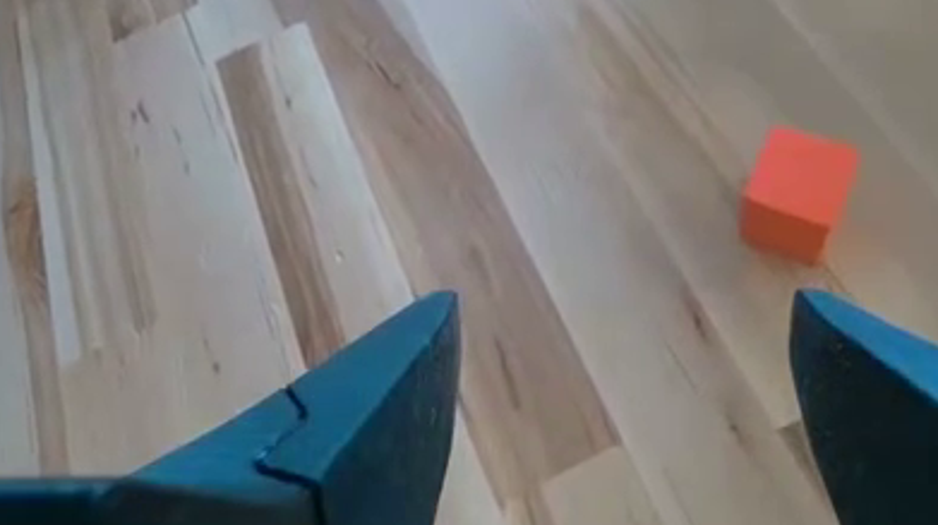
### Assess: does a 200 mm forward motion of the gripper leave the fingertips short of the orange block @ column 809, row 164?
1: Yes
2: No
2

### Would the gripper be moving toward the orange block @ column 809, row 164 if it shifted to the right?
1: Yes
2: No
1

